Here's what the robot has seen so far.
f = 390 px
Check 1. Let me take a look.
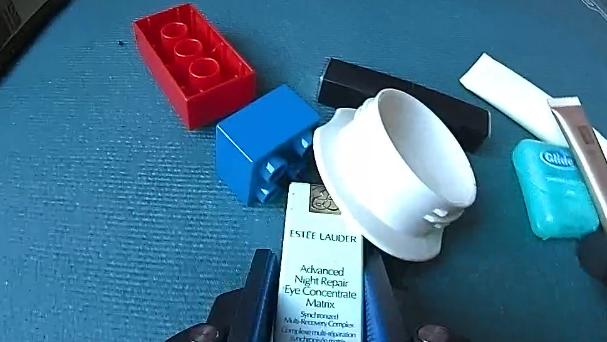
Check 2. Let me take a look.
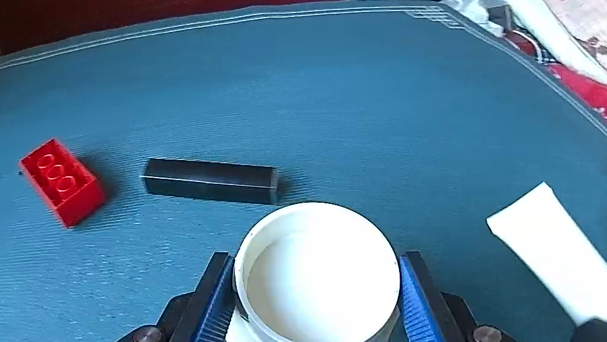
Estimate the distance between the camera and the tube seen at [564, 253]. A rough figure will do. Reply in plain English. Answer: The tube seen at [564, 253] is at a depth of 0.14 m.
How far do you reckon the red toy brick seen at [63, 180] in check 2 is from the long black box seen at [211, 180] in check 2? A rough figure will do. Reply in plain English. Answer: The actual distance between the red toy brick seen at [63, 180] in check 2 and the long black box seen at [211, 180] in check 2 is close to 0.09 m.
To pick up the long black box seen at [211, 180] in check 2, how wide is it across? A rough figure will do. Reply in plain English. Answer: To fit around the long black box seen at [211, 180] in check 2, the fingers should spread 0.02 m.
